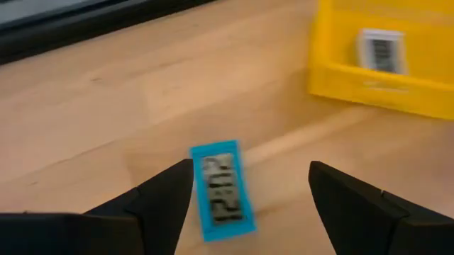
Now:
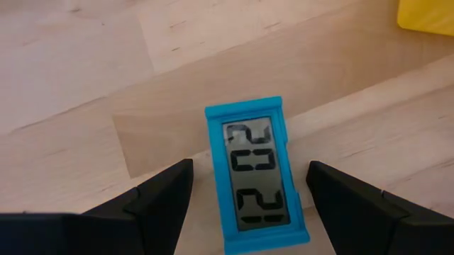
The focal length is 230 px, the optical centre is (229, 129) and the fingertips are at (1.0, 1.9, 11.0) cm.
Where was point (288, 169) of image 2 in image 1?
[240, 185]
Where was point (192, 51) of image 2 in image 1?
[179, 108]
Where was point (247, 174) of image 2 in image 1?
[217, 189]
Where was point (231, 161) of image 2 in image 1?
[207, 181]
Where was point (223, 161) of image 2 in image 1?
[200, 181]
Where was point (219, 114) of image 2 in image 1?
[199, 151]
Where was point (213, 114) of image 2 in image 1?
[195, 151]
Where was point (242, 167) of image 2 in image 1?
[214, 185]
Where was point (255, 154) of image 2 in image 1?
[222, 176]
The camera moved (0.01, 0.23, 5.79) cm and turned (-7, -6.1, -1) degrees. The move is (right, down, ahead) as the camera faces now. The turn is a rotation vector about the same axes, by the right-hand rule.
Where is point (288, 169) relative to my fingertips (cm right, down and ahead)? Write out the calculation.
Same point in image 1: (240, 185)
Lens distortion: small
Corrected for the turn = (240, 185) rotated by (7, 6.1, 1) degrees = (264, 157)
Parallax in x = 264 − 288 = -24 px
Pixels from centre = 264 − 229 = 35 px
Depth = (focal length × move right − pixels from centre × move ahead) / parallax = (230 × 0.01 − 35 × 5.79) / (-24) = (2.3 − 202.65) / (-24) = -200.35 / (-24) = 8.3 cm
Right of the camera = (x − centre x) × depth / focal length = (288 − 229) × 8.3 / 230 = 2.1 cm
Down from the camera = (y − centre y) × depth / focal length = (169 − 129) × 8.3 / 230 = 1.4 cm
Offset = (right, down, depth) − fingertips = (2.1, 1.4, 8.3) − (1.0, 1.9, 11.0) = (1.1, -0.5, -2.7) cm
If I closed now, would that point be between the fingertips? maybe
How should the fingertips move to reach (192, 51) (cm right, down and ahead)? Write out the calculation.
Same point in image 1: (179, 108)
Lens distortion: small
Corrected for the turn = (179, 108) rotated by (7, 6.1, 1) degrees = (204, 79)
Parallax in y = 79 − 51 = 28 px
Pixels from centre = 79 − 129 = -50 px
Depth = (focal length × move down − pixels from centre × move ahead) / parallax = (230 × 0.23 − (-50) × 5.79) / 28 = (52.9 − (-289.5)) / 28 = 342.4 / 28 = 12.2 cm
Right of the camera = (x − centre x) × depth / focal length = (192 − 229) × 12.2 / 230 = -2.0 cm
Down from the camera = (y − centre y) × depth / focal length = (51 − 129) × 12.2 / 230 = -4.1 cm
Offset = (right, down, depth) − fingertips = (-2.0, -4.1, 12.2) − (1.0, 1.9, 11.0) = (-3.0, -6.0, 1.2) cm
If I closed now, would that point be between the fingertips? no
